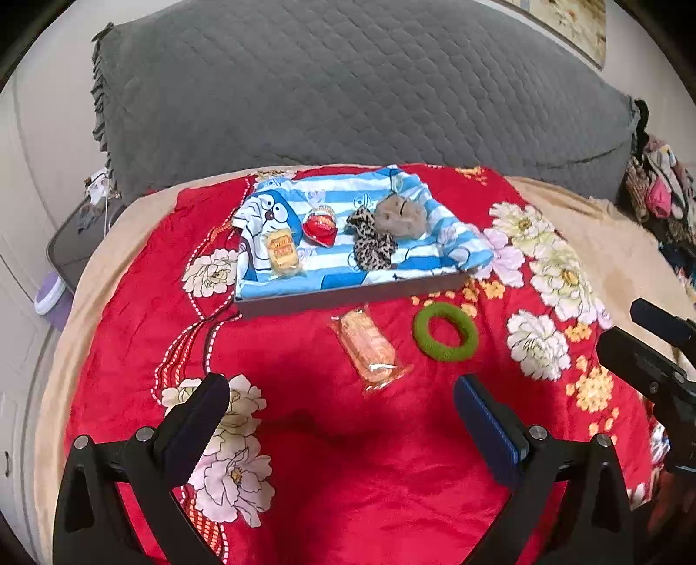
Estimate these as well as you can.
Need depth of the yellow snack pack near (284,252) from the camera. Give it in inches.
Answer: ~14.3 inches.
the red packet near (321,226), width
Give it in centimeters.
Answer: ~5.1 centimeters.
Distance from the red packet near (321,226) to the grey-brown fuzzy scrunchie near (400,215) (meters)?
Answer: ~0.118 meters.
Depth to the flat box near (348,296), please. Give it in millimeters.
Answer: ~322 millimeters.
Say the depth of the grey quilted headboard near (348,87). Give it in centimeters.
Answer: ~51.0 centimeters.
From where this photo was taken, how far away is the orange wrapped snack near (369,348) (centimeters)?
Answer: ~27.2 centimeters.
